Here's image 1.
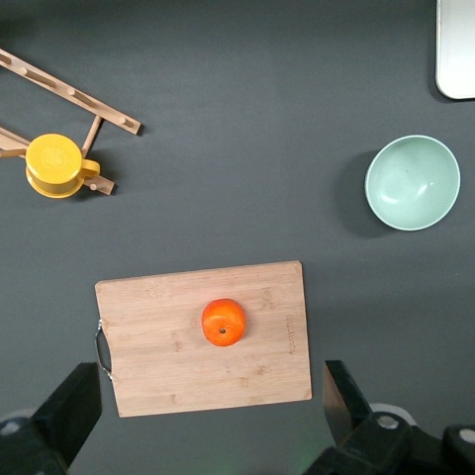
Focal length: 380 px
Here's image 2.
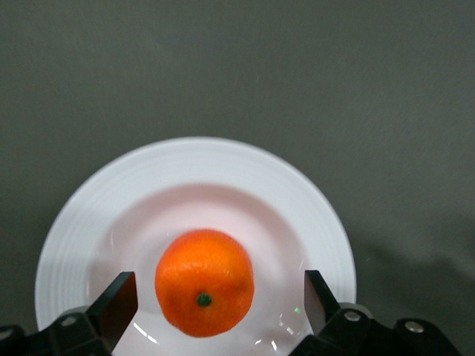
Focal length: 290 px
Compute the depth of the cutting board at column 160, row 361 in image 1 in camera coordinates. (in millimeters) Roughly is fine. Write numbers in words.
Six hundred forty millimetres
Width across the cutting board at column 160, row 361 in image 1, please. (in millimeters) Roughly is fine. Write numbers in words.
Three hundred twenty-six millimetres
